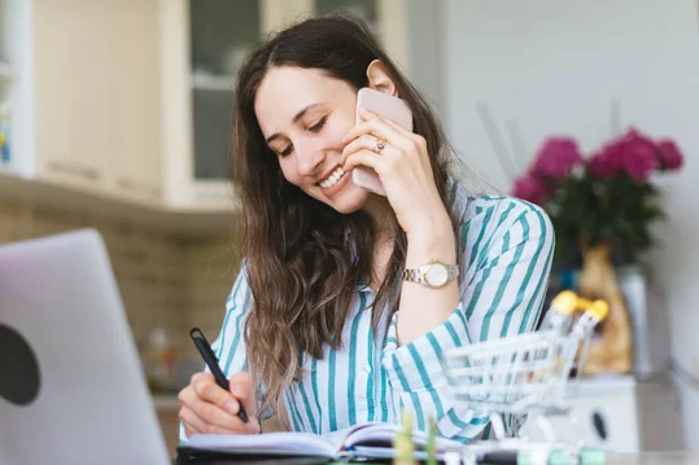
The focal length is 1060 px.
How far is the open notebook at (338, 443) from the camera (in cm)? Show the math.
Edge pixels: (178, 447), (442, 438)
Real span ≈ 23.2 cm
Span in the image = √((442 - 178)² + (447 - 438)²) = 264 px
Depth = focal length · real span / span in the image = 1060 · 23.2 / 264 = 93.2 cm
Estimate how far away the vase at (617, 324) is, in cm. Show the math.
Edge pixels: (601, 242), (609, 374)
Real span ≈ 35.5 cm
Span in the image = √((609 - 601)² + (374 - 242)²) = 132 px
Depth = focal length · real span / span in the image = 1060 · 35.5 / 132 = 285.1 cm
